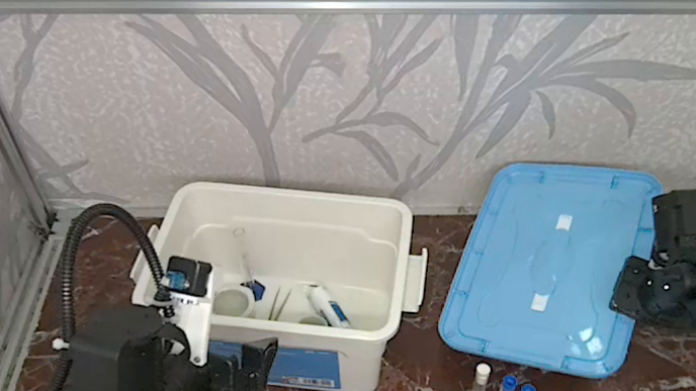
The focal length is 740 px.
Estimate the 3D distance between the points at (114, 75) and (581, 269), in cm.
72.4
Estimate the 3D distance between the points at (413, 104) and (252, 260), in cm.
34.2
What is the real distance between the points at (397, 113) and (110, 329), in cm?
69.8
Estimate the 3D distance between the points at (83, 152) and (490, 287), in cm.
68.0
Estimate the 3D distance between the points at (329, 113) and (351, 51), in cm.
11.6
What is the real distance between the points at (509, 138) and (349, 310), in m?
0.39
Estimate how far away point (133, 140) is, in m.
1.18
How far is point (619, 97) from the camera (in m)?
1.13
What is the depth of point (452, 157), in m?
1.22
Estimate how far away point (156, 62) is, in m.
1.07
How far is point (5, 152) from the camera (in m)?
1.14
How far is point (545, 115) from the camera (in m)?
1.15
